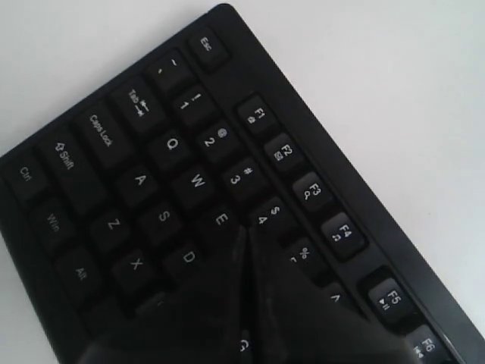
(1) Lateral offset direction of the keyboard at (199, 144) relative to the TCP: left or right? Answer in a sentence.
Solution: I'd say left.
(2) How much do I need to move up or down, in my own frame, to center the gripper on the keyboard at (199, 144) (mm)? Tell me briefly.
Solution: 28 mm up relative to the gripper axis.
(3) Checking: how far is the keyboard at (199, 144) from my camera right now (mm)? Tell me briefly.
Solution: 156 mm or so.
